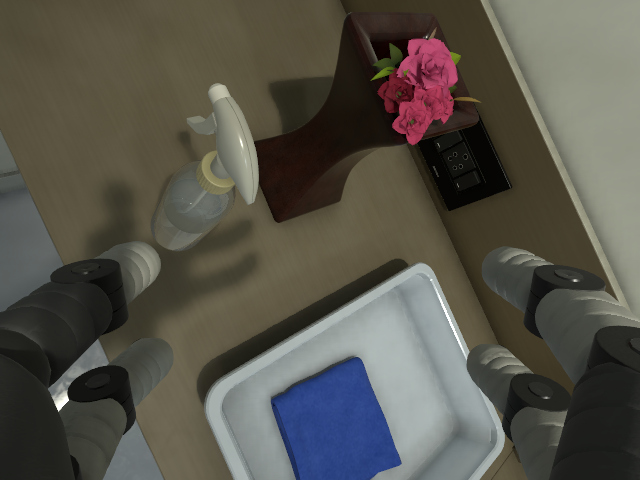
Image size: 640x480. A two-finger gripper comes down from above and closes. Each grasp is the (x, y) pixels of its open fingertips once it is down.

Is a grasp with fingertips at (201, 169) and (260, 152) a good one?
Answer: Yes

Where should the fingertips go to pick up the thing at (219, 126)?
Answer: [[188, 164], [259, 134]]

